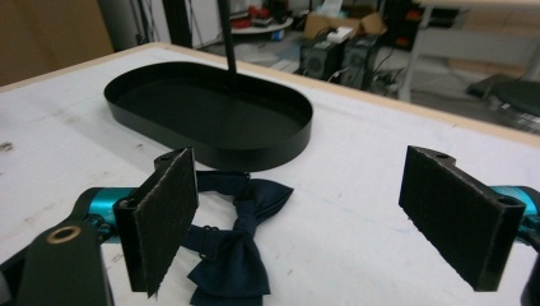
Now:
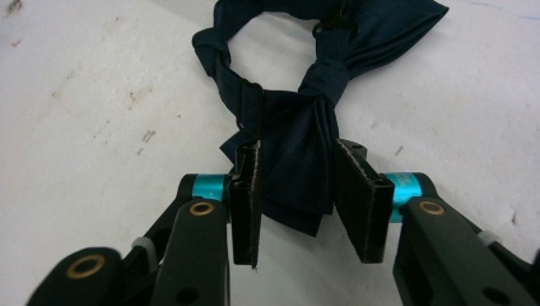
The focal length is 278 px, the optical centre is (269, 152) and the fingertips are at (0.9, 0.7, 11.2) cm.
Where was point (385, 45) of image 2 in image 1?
[269, 206]
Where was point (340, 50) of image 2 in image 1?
[251, 210]
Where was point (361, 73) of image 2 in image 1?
[261, 221]
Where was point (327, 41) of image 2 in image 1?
[244, 206]
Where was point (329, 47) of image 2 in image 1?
[245, 209]
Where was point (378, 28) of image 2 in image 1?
[265, 199]
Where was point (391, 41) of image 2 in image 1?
[272, 204]
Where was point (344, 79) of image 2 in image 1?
[255, 224]
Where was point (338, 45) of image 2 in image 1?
[249, 207]
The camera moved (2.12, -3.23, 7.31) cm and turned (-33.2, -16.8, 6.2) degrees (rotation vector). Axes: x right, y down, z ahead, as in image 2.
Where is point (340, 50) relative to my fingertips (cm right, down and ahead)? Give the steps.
In image 1: (251, 210)
Lens distortion: small, but the point shifts too little to triangulate reliably
Estimated depth: about 10.3 cm
Right of the camera = (x - centre x) * depth / focal length = (340 - 269) * 10.3 / 278 = 2.6 cm
Down from the camera = (y - centre y) * depth / focal length = (50 - 152) * 10.3 / 278 = -3.8 cm
Offset = (right, down, depth) - fingertips = (2.6, -3.8, 10.3) - (0.9, 0.7, 11.2) = (1.7, -4.5, -0.9) cm
Between the fingers? no
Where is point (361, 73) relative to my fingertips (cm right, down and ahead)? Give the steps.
In image 1: (261, 221)
Lens distortion: too large to triangulate
Estimated depth: about 12.2 cm
Right of the camera = (x - centre x) * depth / focal length = (361 - 269) * 12.2 / 278 = 4.0 cm
Down from the camera = (y - centre y) * depth / focal length = (73 - 152) * 12.2 / 278 = -3.5 cm
Offset = (right, down, depth) - fingertips = (4.0, -3.5, 12.2) - (0.9, 0.7, 11.2) = (3.1, -4.2, 1.0) cm
Between the fingers? no
